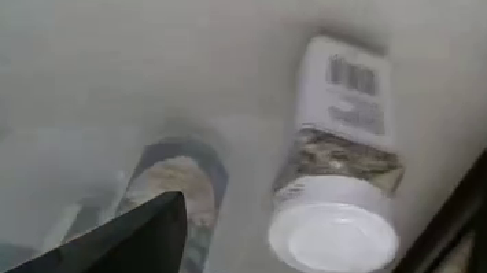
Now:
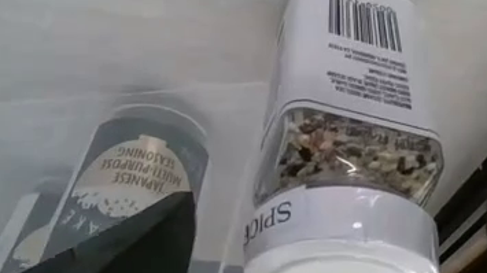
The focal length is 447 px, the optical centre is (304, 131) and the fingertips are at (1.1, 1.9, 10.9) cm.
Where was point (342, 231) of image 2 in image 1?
[335, 200]
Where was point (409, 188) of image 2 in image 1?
[380, 183]
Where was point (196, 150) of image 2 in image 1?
[220, 170]
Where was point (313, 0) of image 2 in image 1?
[318, 61]
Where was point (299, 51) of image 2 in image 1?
[308, 94]
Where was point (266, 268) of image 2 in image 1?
[284, 226]
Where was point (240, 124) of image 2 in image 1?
[256, 152]
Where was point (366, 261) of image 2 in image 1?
[352, 223]
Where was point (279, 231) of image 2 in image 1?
[294, 199]
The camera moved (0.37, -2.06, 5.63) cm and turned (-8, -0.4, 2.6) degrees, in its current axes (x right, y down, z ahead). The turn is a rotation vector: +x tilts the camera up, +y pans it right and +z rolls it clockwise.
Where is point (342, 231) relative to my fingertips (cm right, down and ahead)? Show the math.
Same point in image 1: (335, 200)
Lens distortion: small
With the camera's turn undone = (335, 200) rotated by (8, 0.4, -2.6) degrees = (339, 136)
Shift in y = 136 − 231 = -95 px
Pixels from centre = 136 − 131 = 5 px
Depth = (focal length × move down − pixels from centre × move ahead) / shift = (447 × (-2.06) − 5 × 5.63) / (-95) = (-920.82 − 28.15) / (-95) = -948.97 / (-95) = 10.0 cm
Right of the camera = (x − centre x) × depth / focal length = (342 − 304) × 10.0 / 447 = 0.9 cm
Down from the camera = (y − centre y) × depth / focal length = (231 − 131) × 10.0 / 447 = 2.2 cm
Offset = (right, down, depth) − fingertips = (0.9, 2.2, 10.0) − (1.1, 1.9, 10.9) = (-0.2, 0.3, -0.9) cm
Between the fingers? yes
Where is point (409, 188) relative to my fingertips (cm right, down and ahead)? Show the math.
Same point in image 1: (380, 183)
Lens distortion: small
With the camera's turn undone = (380, 183) rotated by (8, 0.4, -2.6) degrees = (384, 117)
Shift in y = 117 − 188 = -71 px
Pixels from centre = 117 − 131 = -14 px
Depth = (focal length × move down − pixels from centre × move ahead) / shift = (447 × (-2.06) − (-14) × 5.63) / (-71) = (-920.82 − (-78.82)) / (-71) = -842 / (-71) = 11.9 cm
Right of the camera = (x − centre x) × depth / focal length = (409 − 304) × 11.9 / 447 = 2.8 cm
Down from the camera = (y − centre y) × depth / focal length = (188 − 131) × 11.9 / 447 = 1.5 cm
Offset = (right, down, depth) − fingertips = (2.8, 1.5, 11.9) − (1.1, 1.9, 10.9) = (1.7, -0.4, 1.0) cm
Between the fingers? maybe
